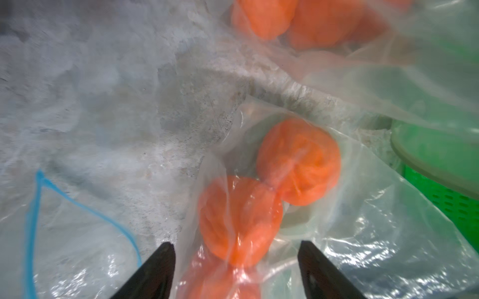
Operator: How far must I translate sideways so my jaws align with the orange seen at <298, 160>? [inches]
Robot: 2.0 in right
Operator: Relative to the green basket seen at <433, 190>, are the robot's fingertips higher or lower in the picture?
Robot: lower
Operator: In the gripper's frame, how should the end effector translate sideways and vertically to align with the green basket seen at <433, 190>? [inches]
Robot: 9.6 in right, 1.8 in down
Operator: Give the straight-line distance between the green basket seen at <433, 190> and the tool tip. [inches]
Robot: about 10.6 in
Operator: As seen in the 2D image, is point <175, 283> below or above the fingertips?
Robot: below
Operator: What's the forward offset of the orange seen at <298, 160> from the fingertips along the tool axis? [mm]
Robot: about 61 mm
